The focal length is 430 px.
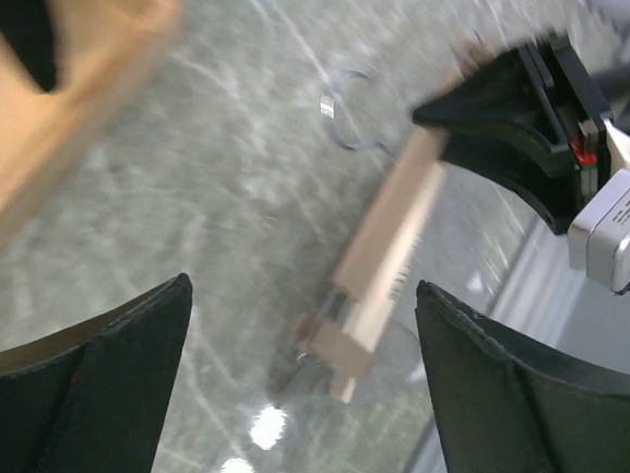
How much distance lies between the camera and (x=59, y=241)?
0.378 metres

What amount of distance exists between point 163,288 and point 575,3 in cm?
78.5

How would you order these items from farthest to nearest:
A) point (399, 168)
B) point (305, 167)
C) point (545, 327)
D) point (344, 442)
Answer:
point (545, 327) → point (305, 167) → point (344, 442) → point (399, 168)

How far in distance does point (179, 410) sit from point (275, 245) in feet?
0.572

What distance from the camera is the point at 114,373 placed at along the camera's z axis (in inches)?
3.77

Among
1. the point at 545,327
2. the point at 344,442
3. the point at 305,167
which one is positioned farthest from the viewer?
the point at 545,327

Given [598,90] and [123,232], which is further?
[123,232]

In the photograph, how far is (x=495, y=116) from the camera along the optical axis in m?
0.257

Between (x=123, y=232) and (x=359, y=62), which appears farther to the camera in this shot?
(x=359, y=62)

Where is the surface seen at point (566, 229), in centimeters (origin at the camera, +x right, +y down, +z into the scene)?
(15.1, -0.4, 25.3)

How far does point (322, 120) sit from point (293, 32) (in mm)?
113

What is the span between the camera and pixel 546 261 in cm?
52.1

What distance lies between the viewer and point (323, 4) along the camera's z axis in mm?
515

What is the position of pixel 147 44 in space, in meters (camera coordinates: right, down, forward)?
(-0.152, -0.175, 0.390)

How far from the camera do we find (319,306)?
43.1 cm

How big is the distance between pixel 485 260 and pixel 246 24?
1.261 ft

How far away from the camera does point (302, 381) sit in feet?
1.346

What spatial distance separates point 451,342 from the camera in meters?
0.111

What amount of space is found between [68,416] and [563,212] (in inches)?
10.24

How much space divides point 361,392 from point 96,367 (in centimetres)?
37.0

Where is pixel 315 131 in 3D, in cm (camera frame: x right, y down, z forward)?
(0.0, -11.6, 47.3)

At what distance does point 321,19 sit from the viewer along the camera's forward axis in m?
0.509
